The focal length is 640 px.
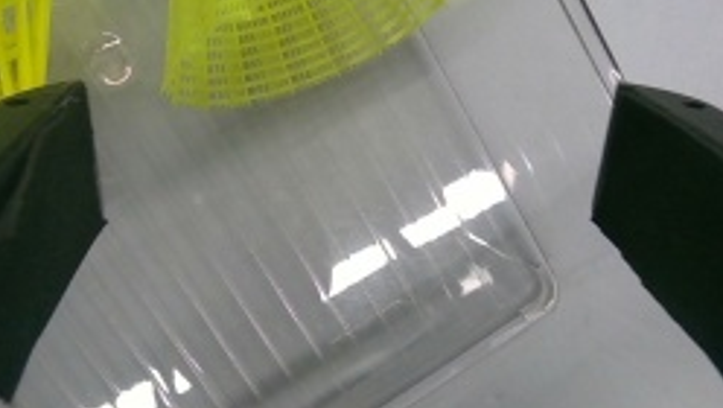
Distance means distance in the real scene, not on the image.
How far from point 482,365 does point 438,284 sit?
0.03 meters

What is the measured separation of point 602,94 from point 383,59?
8.6 cm

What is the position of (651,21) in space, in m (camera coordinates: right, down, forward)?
(0.109, -0.069, 0.242)

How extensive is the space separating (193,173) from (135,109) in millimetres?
23

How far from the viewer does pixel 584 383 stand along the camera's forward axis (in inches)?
8.41

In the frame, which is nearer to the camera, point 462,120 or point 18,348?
point 18,348

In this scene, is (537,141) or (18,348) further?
(537,141)

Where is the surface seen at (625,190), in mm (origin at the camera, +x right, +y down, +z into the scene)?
(43, -2, 107)

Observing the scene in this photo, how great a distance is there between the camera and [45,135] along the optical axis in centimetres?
8.0

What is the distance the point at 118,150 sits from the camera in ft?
0.54

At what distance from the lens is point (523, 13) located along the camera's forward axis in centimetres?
21.8

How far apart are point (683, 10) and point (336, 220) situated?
0.17 metres

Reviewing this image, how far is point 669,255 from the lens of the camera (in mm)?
98

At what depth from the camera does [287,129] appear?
0.18 metres

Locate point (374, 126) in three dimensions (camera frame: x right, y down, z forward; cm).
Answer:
(0.4, -2.4, 19.2)

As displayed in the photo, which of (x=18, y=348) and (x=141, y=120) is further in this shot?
(x=141, y=120)

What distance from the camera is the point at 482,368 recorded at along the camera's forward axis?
19.9 cm

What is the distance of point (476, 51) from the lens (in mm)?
209

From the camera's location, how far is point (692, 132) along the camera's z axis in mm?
90

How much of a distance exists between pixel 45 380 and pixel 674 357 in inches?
7.92

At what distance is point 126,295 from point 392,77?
100mm
